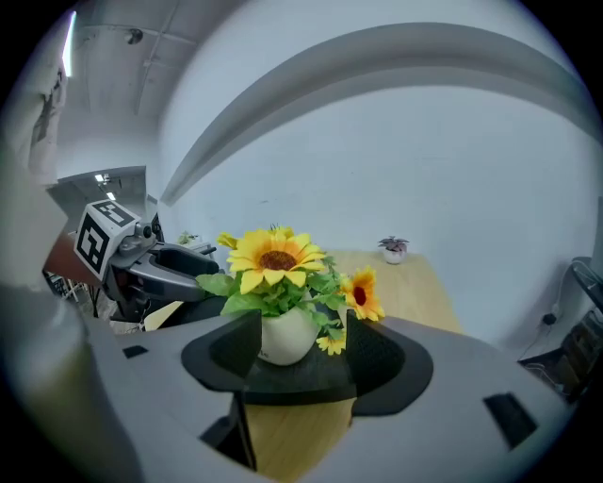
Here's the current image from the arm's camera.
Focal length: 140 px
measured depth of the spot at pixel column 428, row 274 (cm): 29.7
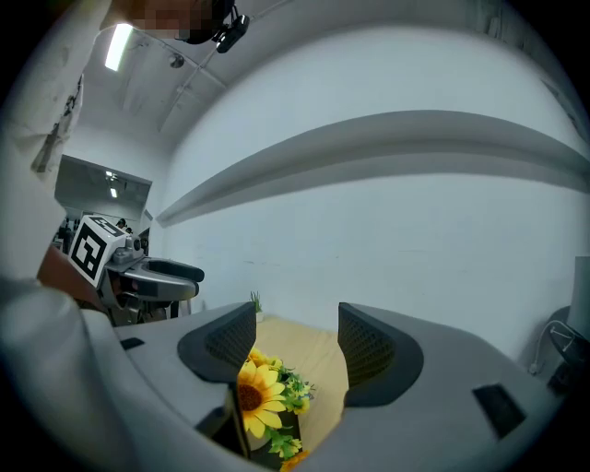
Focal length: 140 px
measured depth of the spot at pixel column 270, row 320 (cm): 55.8
